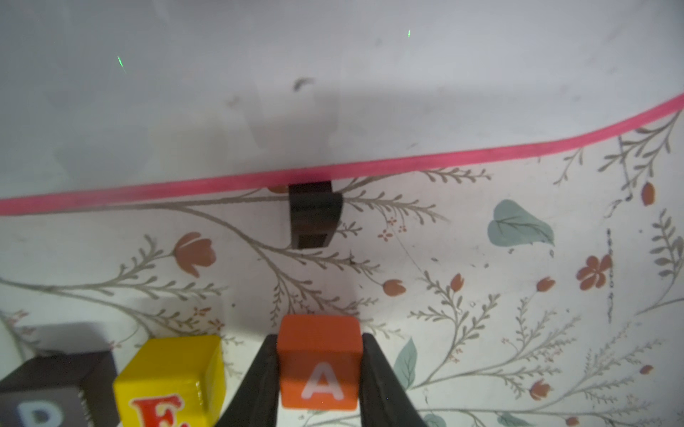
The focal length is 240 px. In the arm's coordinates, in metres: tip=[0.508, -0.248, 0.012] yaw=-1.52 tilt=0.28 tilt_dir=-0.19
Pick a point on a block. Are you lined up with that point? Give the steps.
Block: pixel (319, 341)
Going straight down, the gripper lands at: (326, 346)
Offset right in the picture ≈ -0.004 m
Offset up in the picture ≈ 0.009 m
Picture right, in the arm's axes = (cos(yaw), sin(yaw)) = (cos(-1.52), sin(-1.52)) = (0.051, -0.999)
Picture up, in the arm's axes = (-sin(yaw), cos(yaw)) = (0.999, 0.051)
Move = offset right × picture right + offset up × picture up = -0.004 × (0.051, -0.999) + 0.009 × (0.999, 0.051) = (0.009, 0.004) m
Goal = tip + move = (0.508, -0.248) + (0.009, 0.004) = (0.517, -0.244) m
Length of the move = √(0.009² + 0.004²) = 0.010 m
Lined up (within 0.02 m)? 0.010 < 0.02, so yes
